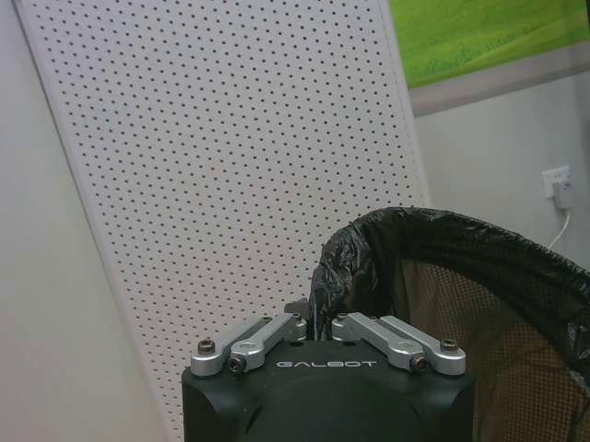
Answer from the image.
[request] What's the distance between pixel (73, 380) and pixel (196, 63)?
(1) 23.4in
(2) 11.3in
(3) 16.2in
[reply] 1
[request] What's the distance between pixel (518, 25) and pixel (361, 191)?
(1) 140.6in
(2) 70.2in
(3) 35.0in
(4) 281.9in
[reply] 3
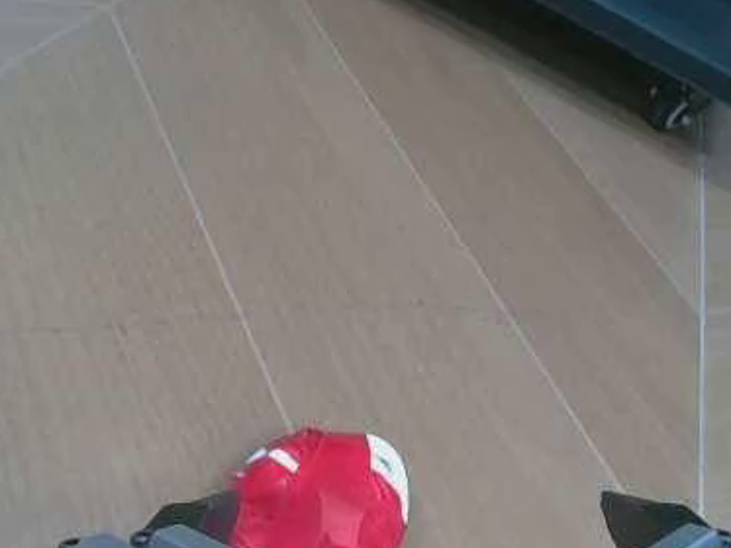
[request] What's the distance between pixel (679, 361) and pixel (524, 110)?
(1) 8.9in
(2) 6.0in
(3) 13.1in
(4) 4.1in
[reply] 1
[request] What's the distance between pixel (641, 8) and pixel (453, 517)?
(1) 22.0in
(2) 30.8in
(3) 15.6in
(4) 43.3in
[reply] 3
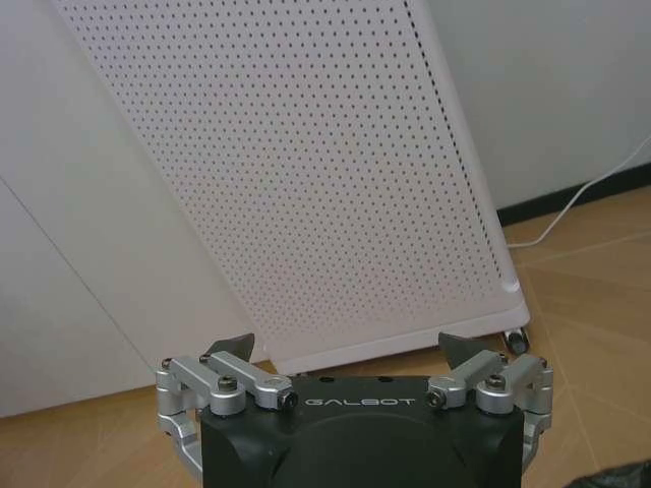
[request] What's the distance between pixel (497, 19) and pixel (54, 272)?
(1) 14.6in
(2) 22.1in
(3) 33.4in
(4) 50.6in
[reply] 4
[request] What's the distance between pixel (54, 232) and pixel (174, 250)?
(1) 1.6in
(2) 13.0in
(3) 3.3in
(4) 6.5in
[reply] 2
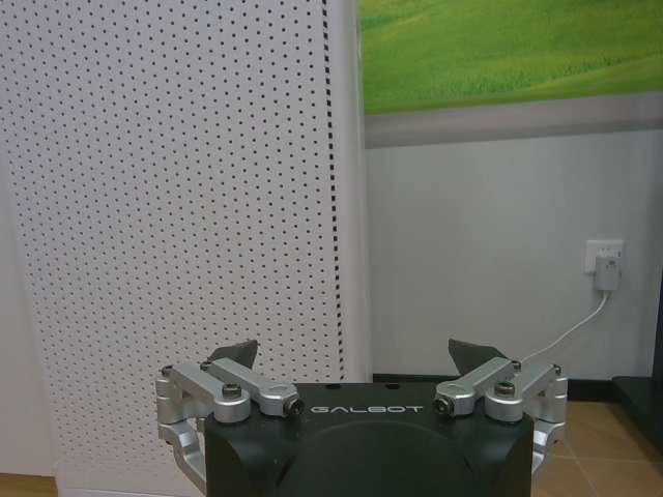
[request] What's the distance between pixel (36, 140) and pixel (390, 32)?
(1) 31.2in
(2) 44.1in
(3) 22.1in
(4) 62.3in
[reply] 1
[request] What's the distance between pixel (32, 183) and pixel (540, 53)?
(1) 90.0in
(2) 41.9in
[reply] 2
